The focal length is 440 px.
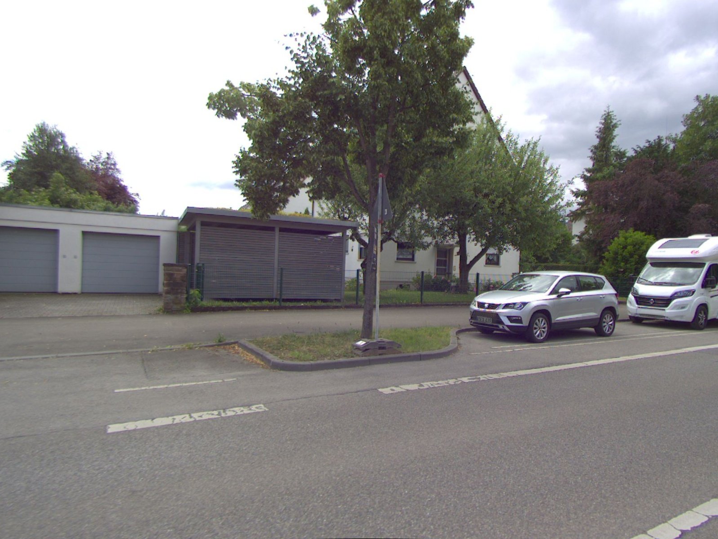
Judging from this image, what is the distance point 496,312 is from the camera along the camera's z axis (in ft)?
32.4

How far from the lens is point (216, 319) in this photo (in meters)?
10.5

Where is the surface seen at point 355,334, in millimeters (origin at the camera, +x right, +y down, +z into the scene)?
(-72, 1218, 8613)

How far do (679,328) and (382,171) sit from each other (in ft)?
33.5

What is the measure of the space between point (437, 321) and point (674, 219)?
22.8 meters

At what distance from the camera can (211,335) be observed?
852cm

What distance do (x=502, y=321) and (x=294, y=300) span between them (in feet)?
21.1

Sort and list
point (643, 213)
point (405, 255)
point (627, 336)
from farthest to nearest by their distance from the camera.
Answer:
point (643, 213)
point (405, 255)
point (627, 336)

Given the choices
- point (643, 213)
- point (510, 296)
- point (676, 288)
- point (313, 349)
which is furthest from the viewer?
point (643, 213)

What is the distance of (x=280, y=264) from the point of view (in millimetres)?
12882

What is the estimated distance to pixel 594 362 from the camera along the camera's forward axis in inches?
293

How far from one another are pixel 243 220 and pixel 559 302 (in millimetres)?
9340

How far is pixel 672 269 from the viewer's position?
1500cm

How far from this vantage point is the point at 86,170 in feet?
108

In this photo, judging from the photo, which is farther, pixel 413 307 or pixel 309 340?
pixel 413 307

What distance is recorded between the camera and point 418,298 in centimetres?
1571

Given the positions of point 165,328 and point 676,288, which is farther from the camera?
point 676,288

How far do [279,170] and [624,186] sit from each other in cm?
2489

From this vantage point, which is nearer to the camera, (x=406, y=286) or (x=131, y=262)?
(x=131, y=262)

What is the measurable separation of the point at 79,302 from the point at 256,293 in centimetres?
475

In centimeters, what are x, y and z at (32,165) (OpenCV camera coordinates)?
(-2164, -663, 2984)

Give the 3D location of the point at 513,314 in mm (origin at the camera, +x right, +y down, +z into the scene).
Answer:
(3445, 969, 9790)

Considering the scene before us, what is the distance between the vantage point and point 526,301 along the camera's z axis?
9805mm
